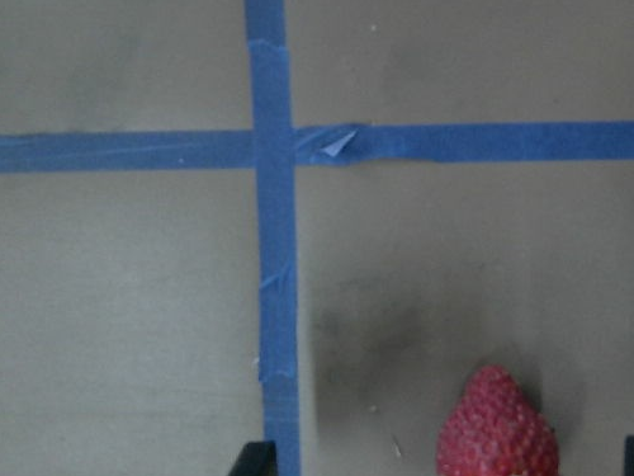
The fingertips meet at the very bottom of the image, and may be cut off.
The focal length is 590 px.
Q: What's the vertical misalignment between the gripper heading and the strawberry at (497, 448), seen in the wrist cam?
A: up by 0.011 m
